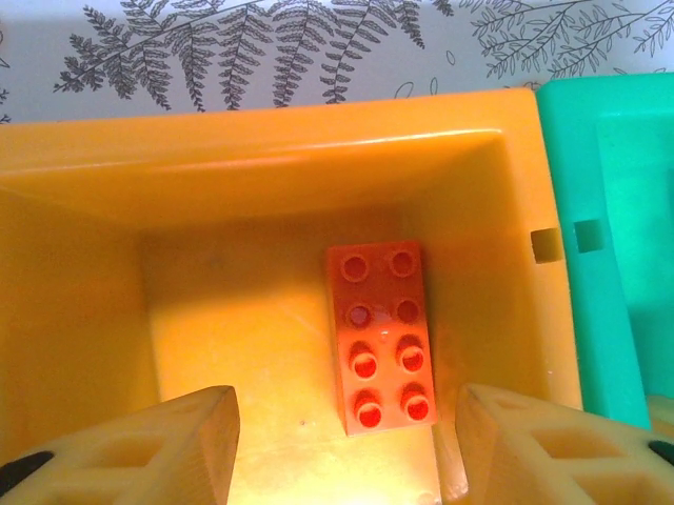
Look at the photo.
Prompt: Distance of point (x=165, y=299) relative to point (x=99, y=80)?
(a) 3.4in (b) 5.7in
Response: (a)

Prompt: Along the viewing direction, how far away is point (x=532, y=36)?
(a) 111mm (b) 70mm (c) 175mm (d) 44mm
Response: (c)

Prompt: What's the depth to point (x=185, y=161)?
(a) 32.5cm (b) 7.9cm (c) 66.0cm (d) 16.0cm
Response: (b)

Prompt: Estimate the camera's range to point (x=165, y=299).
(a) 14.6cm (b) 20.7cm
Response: (a)

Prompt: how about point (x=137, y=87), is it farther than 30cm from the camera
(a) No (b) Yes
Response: (a)

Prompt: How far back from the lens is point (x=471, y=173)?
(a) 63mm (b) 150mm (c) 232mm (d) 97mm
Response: (d)

